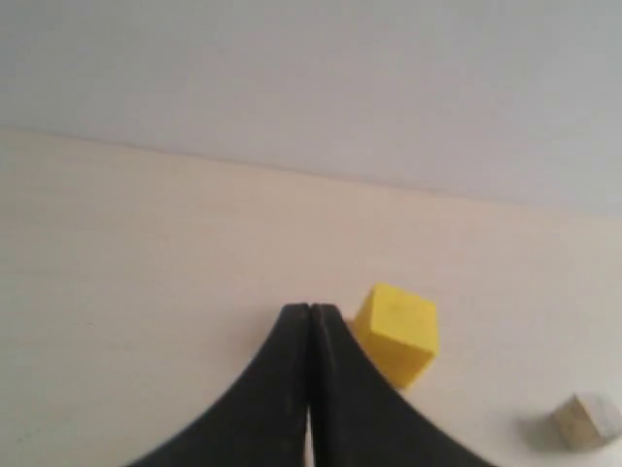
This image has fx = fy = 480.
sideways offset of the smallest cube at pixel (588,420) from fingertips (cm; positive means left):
-24
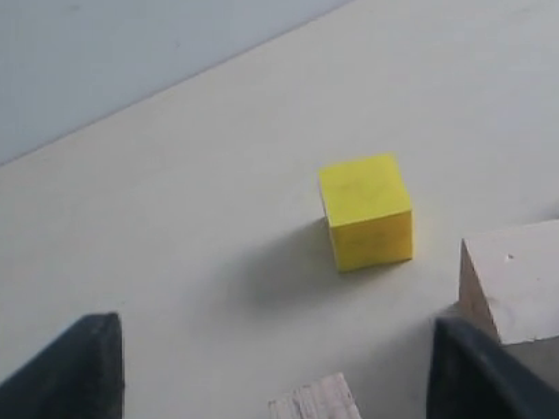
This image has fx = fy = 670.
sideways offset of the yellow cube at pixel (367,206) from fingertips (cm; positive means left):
-7
